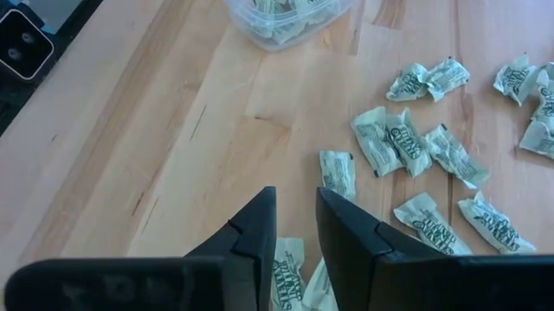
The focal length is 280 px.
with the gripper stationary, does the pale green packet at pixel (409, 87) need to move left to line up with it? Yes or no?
yes
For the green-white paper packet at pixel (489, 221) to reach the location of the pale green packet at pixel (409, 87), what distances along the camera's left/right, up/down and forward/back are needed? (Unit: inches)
1.4 in to the left, 4.3 in up and 1.9 in forward
